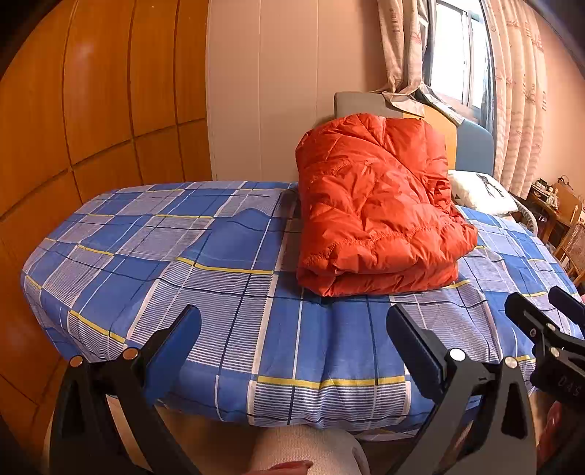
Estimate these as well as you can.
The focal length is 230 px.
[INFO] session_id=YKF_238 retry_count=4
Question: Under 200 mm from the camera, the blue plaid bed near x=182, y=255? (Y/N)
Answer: N

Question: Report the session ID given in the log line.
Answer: The session ID is YKF_238.

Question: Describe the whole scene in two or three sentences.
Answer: This is a bedroom with a large bed covered in blue, white and yellow plaid fabric, and a puffy orange-red item is piled on it. Wooden panels line the left side, and a window with light patterned curtains is at the back right. Black gripper fingers reach in from the lower edges of the view.

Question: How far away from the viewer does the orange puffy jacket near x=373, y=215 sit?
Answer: 242 mm

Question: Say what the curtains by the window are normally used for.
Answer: Blocking light and giving privacy

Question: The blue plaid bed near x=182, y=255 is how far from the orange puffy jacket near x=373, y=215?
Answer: 285 mm

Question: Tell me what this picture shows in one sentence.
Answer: A puffy orange-red item lies on a bed with a blue plaid cover, with black gripper fingers visible near the bottom of the view.

